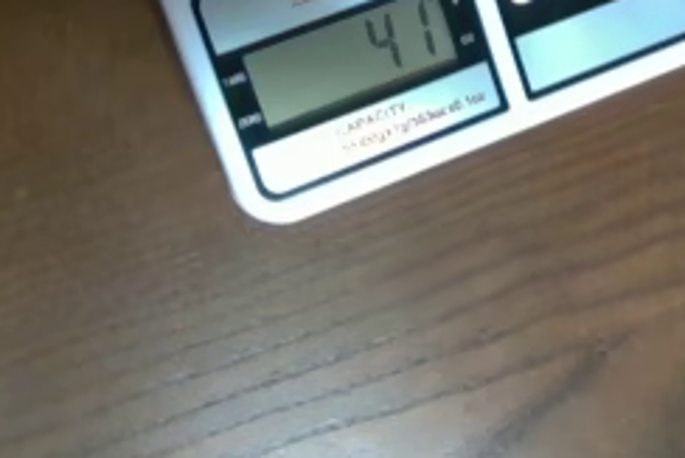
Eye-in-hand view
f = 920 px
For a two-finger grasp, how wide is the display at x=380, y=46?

I'd put it at 19 millimeters.

